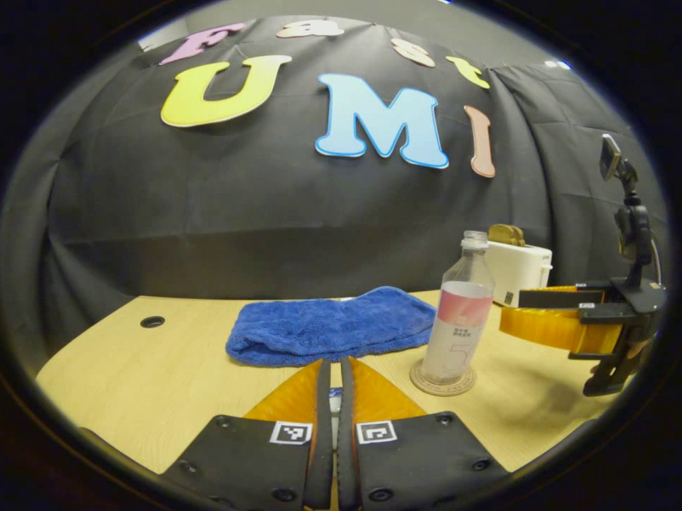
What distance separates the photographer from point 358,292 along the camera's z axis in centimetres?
58.8

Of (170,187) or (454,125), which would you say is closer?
(170,187)

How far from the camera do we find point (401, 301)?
17.26 inches

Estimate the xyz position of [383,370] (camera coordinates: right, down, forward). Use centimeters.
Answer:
(6.1, 18.5, 28.0)

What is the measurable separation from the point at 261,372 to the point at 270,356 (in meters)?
0.030

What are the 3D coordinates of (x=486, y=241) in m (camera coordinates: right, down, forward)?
(0.159, -0.018, 0.212)

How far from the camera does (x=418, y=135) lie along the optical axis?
0.538 meters

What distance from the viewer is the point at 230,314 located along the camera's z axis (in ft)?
1.420

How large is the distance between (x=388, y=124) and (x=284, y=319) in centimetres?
59.9

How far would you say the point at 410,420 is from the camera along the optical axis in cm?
6.3

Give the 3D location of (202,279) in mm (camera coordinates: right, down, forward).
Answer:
(-338, 64, 477)

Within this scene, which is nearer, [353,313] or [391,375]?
[391,375]

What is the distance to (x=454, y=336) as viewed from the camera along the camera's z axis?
0.212 m

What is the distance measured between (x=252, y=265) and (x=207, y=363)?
11.48 inches

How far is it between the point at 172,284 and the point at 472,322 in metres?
0.620

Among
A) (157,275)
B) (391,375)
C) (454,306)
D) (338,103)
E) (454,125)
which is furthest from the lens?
(454,125)

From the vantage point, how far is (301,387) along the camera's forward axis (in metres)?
0.099

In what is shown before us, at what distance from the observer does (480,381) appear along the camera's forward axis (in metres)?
0.224

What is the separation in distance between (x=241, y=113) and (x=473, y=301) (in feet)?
2.002

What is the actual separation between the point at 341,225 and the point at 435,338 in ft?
1.250

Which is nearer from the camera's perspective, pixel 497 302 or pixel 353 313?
pixel 353 313

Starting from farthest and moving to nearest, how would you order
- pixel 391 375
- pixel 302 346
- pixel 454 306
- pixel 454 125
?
pixel 454 125
pixel 302 346
pixel 391 375
pixel 454 306

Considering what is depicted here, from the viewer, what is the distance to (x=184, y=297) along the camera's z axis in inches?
18.79
